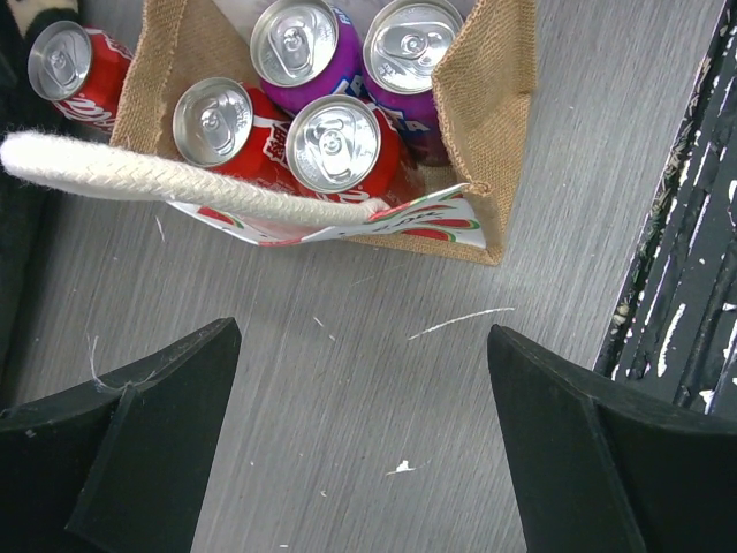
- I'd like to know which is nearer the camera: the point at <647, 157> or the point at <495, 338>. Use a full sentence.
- When the point at <647, 157> and the point at <495, 338> are compared by distance to the camera, the closer is the point at <495, 338>.
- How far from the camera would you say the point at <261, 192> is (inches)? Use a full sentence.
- In this image, the depth of the point at <261, 192> is roughly 5.1 inches.
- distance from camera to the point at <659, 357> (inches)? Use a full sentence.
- The estimated depth of the point at <659, 357> from the camera is 11.6 inches.
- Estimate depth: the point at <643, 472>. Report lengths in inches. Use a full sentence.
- Measured from the camera, the point at <643, 472> is 2.6 inches away.
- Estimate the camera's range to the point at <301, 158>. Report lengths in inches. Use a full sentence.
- In this image, the depth of the point at <301, 158> is roughly 9.7 inches.
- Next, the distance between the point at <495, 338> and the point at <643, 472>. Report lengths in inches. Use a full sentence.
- The distance from the point at <495, 338> to the point at <643, 472> is 3.0 inches.
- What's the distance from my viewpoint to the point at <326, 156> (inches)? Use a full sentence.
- The z-distance from the camera to the point at <326, 156> is 9.5 inches.
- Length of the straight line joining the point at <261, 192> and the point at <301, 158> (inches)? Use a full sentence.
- From the point at <261, 192> to the point at <301, 158> it is 4.8 inches.
